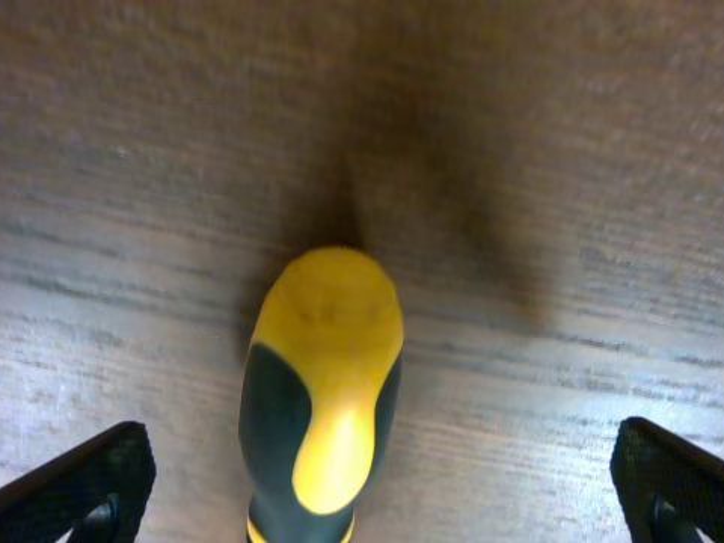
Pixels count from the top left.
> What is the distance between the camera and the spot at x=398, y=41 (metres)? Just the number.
0.092
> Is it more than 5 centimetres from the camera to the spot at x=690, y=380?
yes
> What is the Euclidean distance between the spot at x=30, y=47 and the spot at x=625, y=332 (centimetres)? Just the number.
13.7
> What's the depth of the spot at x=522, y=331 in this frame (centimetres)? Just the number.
11.1
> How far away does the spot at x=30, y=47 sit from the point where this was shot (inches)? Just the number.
3.8
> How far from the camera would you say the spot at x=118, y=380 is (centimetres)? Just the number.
12.0
